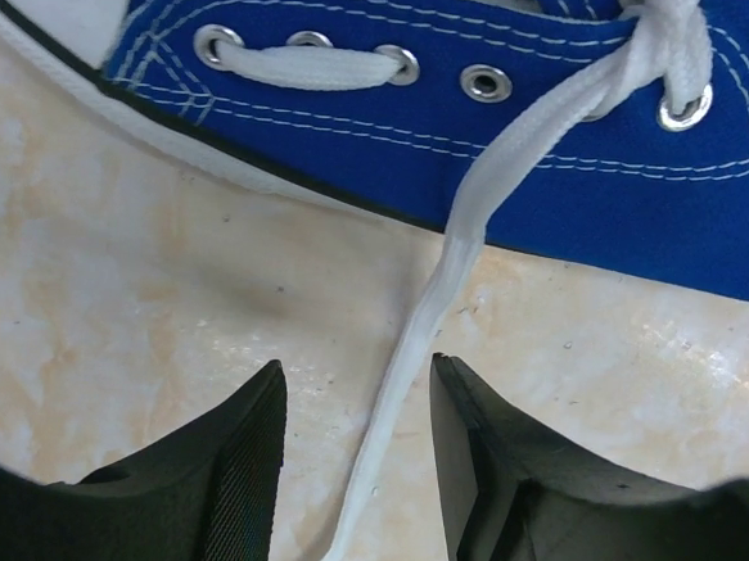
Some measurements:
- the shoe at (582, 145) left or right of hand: right
